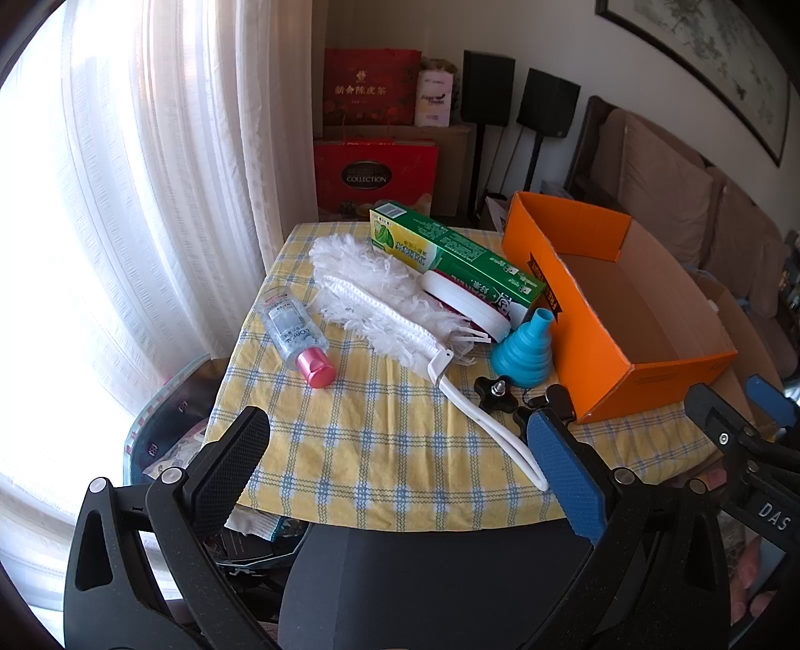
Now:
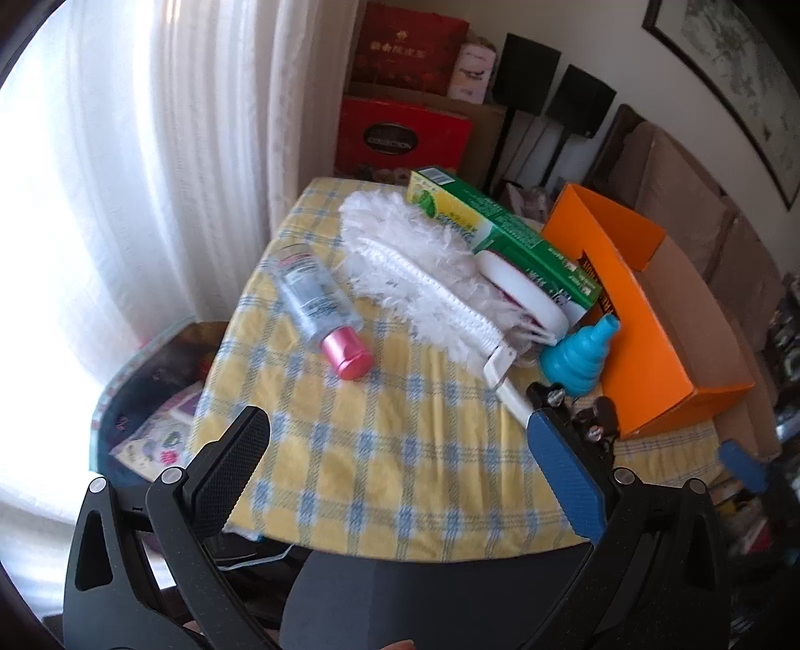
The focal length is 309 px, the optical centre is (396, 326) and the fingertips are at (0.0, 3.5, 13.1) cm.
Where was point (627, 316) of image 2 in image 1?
[567, 307]
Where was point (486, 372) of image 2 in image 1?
[429, 372]
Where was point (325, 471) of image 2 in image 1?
[301, 457]
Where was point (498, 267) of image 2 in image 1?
[439, 283]
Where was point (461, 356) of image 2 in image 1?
[408, 361]
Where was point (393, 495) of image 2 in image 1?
[352, 474]
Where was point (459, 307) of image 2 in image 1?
[401, 321]
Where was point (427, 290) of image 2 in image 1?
[377, 311]
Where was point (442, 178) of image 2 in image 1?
[396, 212]
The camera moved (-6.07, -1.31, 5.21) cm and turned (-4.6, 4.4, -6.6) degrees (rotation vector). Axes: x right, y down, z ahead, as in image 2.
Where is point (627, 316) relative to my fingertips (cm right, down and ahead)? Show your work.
In image 1: (567, 307)
Lens distortion: too large to triangulate
Estimated depth ≈ 21.3 cm
Right of the camera ≈ 20.0 cm
Down from the camera ≈ -0.9 cm
Offset = (right, down, depth) - fingertips = (20.0, -0.9, 21.3) - (0.0, 3.5, 13.1) = (20.0, -4.4, 8.2) cm
Between the fingers? no
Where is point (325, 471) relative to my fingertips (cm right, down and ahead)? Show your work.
In image 1: (301, 457)
Lens distortion: too large to triangulate
Estimated depth ≈ 17.6 cm
Right of the camera ≈ -4.5 cm
Down from the camera ≈ 9.1 cm
Offset = (right, down, depth) - fingertips = (-4.5, 9.1, 17.6) - (0.0, 3.5, 13.1) = (-4.5, 5.6, 4.5) cm
Between the fingers? no
